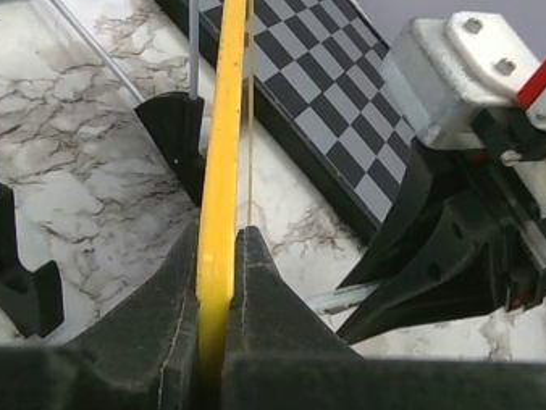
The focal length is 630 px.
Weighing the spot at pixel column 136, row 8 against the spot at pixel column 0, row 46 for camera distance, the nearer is the spot at pixel column 0, row 46.
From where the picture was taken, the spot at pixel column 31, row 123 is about 326 mm away.
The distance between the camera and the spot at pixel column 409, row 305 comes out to 305 mm.
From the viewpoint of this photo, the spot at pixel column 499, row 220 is 235 mm away.
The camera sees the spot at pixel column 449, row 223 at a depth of 250 mm.
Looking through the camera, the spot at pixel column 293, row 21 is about 578 mm away.
